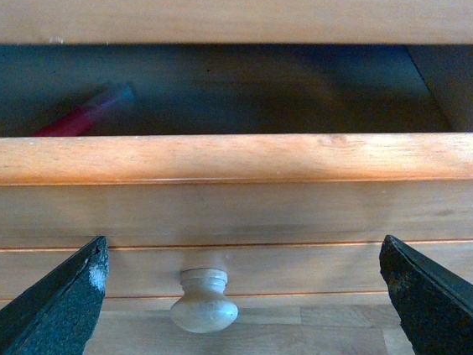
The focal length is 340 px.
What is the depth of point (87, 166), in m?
0.07
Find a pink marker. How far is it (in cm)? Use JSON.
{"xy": [63, 129], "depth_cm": 20.7}
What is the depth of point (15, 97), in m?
0.23
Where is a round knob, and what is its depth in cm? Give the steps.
Position in the image: (203, 310)
Opposite edges: (204, 268), (204, 332)
Size in the image = 332 - 268 = 64 px
Real size ≈ 2.2 cm
Distance = focal length · real size / size in the image = 340 · 2.2 / 64 = 11.7 cm
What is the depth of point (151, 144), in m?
0.07
